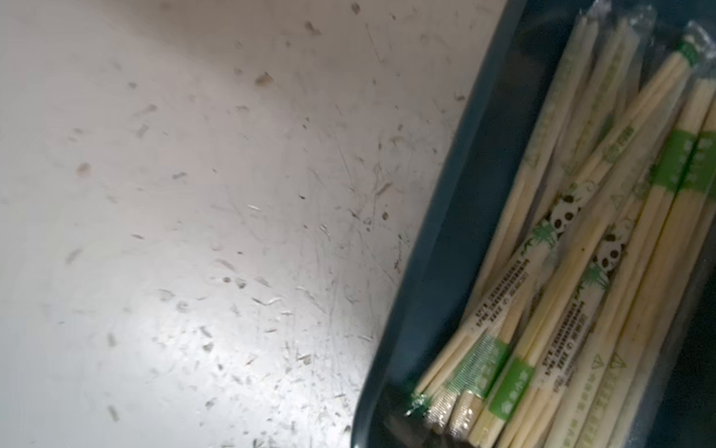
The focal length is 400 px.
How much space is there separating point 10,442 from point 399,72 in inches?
9.77

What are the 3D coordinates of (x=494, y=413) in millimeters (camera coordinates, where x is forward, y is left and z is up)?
(187, -66, -86)

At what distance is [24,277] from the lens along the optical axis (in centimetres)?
18.1

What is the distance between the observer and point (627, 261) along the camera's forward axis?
0.190 meters

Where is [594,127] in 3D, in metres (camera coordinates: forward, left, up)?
(0.198, -0.116, 0.043)

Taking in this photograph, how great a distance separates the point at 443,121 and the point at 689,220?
4.89 inches

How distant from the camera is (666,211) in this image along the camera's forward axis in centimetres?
19.2

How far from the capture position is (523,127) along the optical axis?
7.85 inches

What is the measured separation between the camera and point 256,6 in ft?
0.644

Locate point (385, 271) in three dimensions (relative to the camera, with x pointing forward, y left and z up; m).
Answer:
(0.196, -0.014, -0.022)

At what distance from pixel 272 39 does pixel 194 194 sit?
0.079 meters

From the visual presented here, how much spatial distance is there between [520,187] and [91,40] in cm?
21.3

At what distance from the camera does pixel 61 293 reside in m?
0.182

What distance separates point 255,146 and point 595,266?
0.564ft

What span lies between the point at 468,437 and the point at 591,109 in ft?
0.527

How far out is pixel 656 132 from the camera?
0.639 feet

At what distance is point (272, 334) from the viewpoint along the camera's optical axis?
0.190m

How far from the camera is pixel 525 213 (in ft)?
0.631
